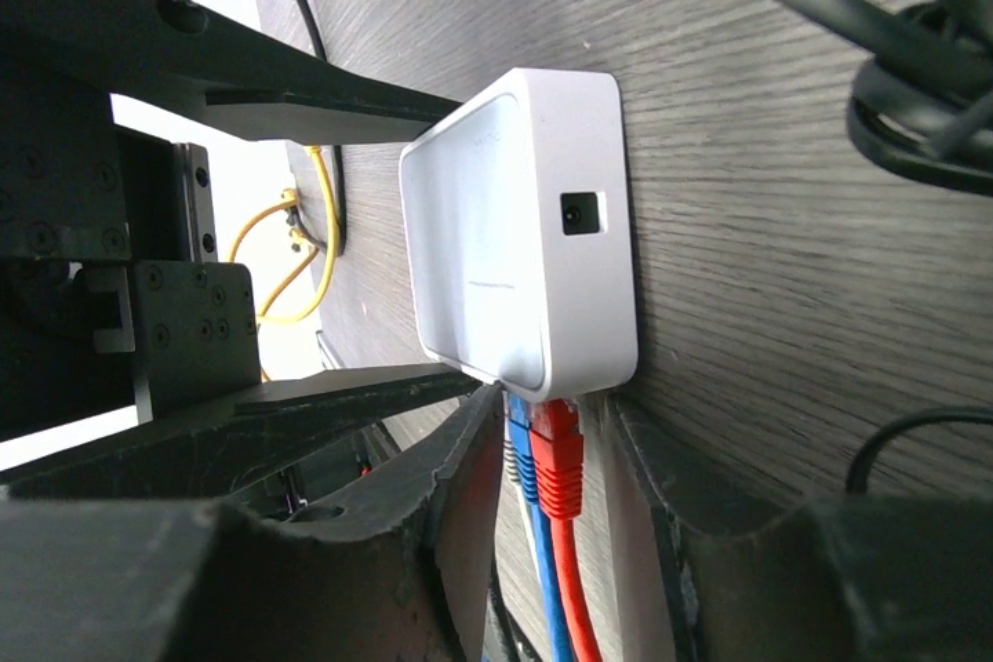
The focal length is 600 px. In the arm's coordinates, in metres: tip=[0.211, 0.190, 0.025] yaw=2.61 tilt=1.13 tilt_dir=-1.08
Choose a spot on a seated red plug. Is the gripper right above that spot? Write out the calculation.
Seated red plug: pixel (560, 470)
Going straight down, the gripper lands at: (548, 400)
Error right in the image ~ 0.007 m
Error up in the image ~ -0.017 m
Image right, in the arm's axes = (cos(yaw), sin(yaw)) = (cos(2.61), sin(2.61)) = (-0.862, 0.507)
Image up, in the arm's axes = (-sin(yaw), cos(yaw)) = (-0.507, -0.862)
Move = error right * image right + error up * image up = 0.007 * (-0.862, 0.507) + (-0.017) * (-0.507, -0.862) = (0.003, 0.018) m
Target = tip + move = (0.211, 0.190) + (0.003, 0.018) = (0.214, 0.208) m
Distance to move = sqrt(0.003**2 + 0.018**2) = 0.018 m
Lined up (within 0.02 m)? 0.018 < 0.02, so yes
